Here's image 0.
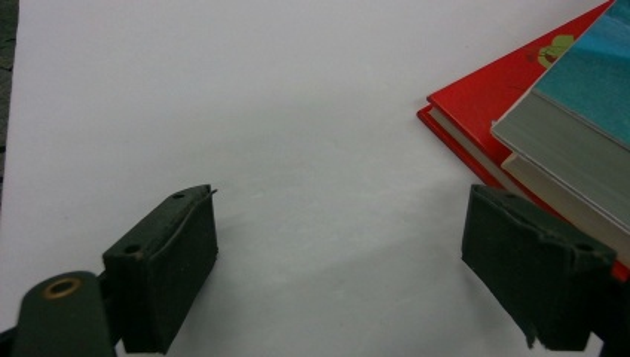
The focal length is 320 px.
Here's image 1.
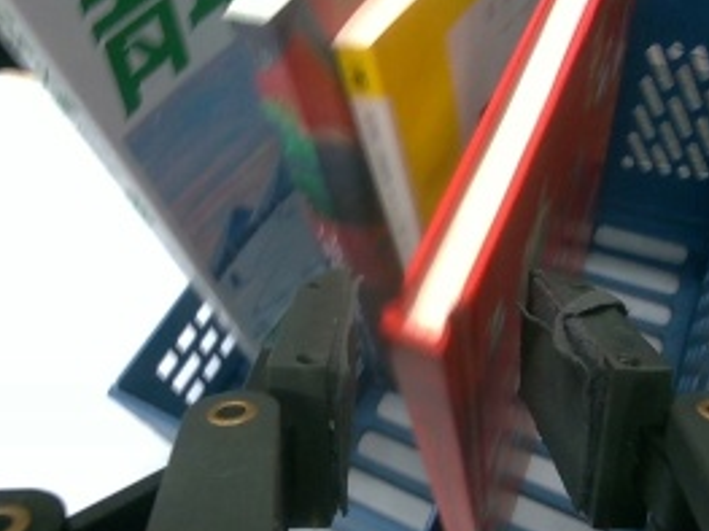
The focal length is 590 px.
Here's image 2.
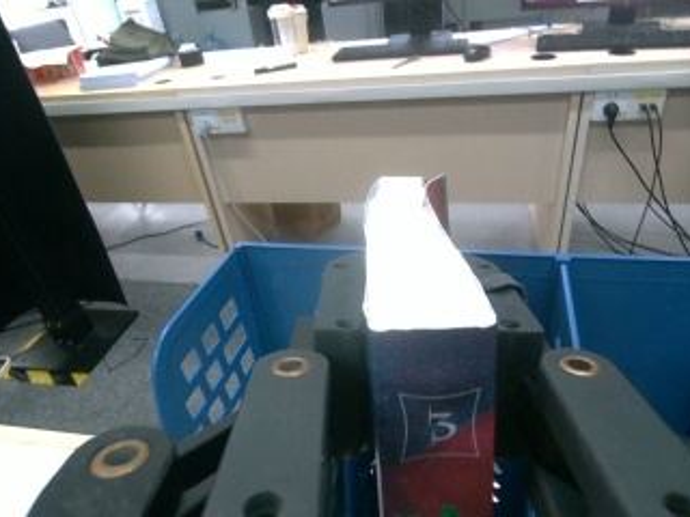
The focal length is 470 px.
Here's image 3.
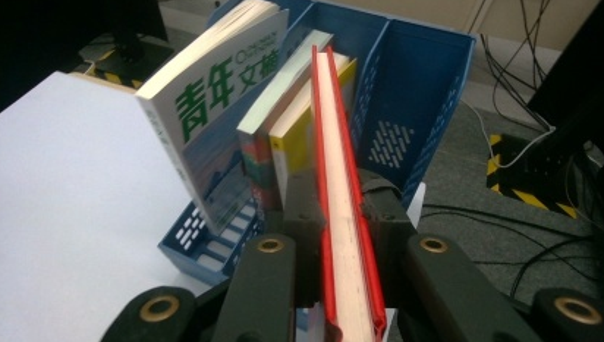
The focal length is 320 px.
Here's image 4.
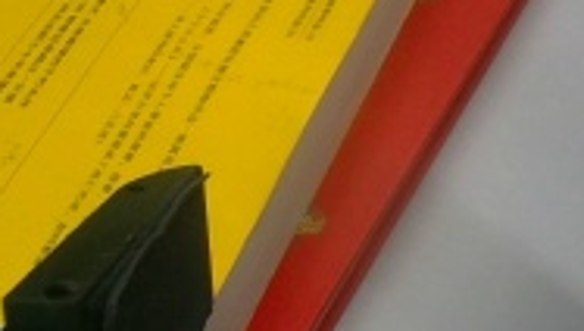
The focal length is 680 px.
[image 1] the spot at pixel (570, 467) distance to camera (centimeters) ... 8.1
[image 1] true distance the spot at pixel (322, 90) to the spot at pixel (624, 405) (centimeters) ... 14.4
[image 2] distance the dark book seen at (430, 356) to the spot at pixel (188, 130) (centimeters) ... 159.7
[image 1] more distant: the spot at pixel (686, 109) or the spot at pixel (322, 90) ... spot at pixel (686, 109)
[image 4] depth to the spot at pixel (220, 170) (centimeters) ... 15.9
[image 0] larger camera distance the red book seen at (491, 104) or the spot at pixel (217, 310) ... red book seen at (491, 104)
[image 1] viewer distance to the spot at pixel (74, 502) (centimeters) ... 35.3
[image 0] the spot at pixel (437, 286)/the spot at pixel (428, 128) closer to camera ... spot at pixel (437, 286)
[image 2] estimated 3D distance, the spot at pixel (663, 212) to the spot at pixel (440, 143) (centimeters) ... 70.2
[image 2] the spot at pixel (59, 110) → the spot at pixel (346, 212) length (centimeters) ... 114.8
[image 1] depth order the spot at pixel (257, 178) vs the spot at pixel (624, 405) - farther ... spot at pixel (257, 178)
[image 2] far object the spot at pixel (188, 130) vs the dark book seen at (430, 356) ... spot at pixel (188, 130)
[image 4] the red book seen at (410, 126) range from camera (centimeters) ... 16.5
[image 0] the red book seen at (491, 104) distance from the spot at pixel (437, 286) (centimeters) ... 7.5
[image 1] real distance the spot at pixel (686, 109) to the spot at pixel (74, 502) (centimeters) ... 41.4
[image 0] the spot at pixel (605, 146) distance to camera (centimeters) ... 7.9
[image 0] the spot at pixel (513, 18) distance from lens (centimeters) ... 17.7
